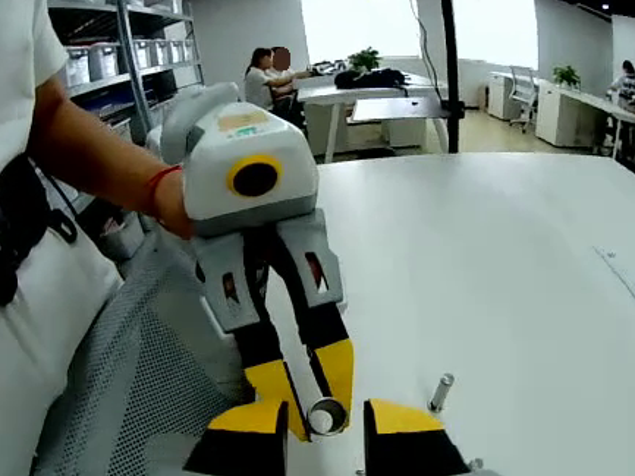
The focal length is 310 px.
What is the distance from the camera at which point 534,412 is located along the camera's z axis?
21.6 cm

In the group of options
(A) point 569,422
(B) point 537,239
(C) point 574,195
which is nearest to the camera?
(A) point 569,422

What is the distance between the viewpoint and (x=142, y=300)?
0.26 m

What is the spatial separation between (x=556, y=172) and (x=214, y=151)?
0.87 meters

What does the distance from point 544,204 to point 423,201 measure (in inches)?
10.80

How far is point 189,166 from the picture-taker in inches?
5.78

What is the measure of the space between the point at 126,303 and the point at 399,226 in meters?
0.42

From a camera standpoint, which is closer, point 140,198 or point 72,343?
point 72,343

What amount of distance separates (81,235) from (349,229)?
40.7 cm

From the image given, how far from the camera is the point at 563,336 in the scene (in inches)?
10.88

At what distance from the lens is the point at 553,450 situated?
17.5 centimetres

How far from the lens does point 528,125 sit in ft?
11.51

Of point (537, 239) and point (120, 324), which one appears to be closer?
point (120, 324)

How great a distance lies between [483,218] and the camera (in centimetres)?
50.0

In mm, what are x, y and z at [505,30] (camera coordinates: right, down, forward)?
(2925, -3410, 3432)

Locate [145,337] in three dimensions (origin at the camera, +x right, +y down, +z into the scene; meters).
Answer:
(-0.165, 0.092, 0.253)

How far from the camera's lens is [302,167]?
15.9 cm

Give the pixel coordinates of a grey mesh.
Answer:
[134, 394]
